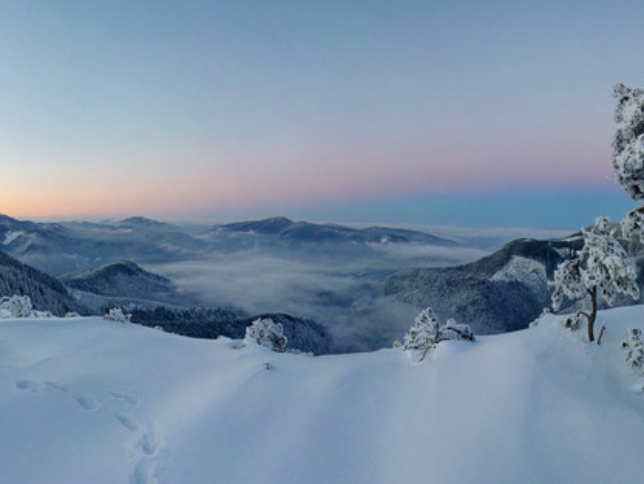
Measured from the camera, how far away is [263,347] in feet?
76.2

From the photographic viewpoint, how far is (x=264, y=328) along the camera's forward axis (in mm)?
25576

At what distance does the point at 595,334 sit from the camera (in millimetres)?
17670

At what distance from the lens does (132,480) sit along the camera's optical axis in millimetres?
12269

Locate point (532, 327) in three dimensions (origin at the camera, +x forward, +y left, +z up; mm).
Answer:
(19777, -9004, -3610)

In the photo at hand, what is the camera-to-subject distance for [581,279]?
16925mm

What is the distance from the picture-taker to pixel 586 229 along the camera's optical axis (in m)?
16.5

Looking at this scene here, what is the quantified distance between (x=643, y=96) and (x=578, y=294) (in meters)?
8.14

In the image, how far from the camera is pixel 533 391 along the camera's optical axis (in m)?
13.3

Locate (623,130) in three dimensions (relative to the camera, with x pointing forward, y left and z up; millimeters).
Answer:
(13274, -9053, 3341)

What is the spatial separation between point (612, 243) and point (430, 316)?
814 centimetres

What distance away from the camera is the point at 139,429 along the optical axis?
14897 millimetres

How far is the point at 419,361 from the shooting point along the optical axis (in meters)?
18.9

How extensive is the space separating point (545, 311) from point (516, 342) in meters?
3.84

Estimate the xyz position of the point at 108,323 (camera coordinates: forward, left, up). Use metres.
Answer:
(26.81, 9.08, -3.77)
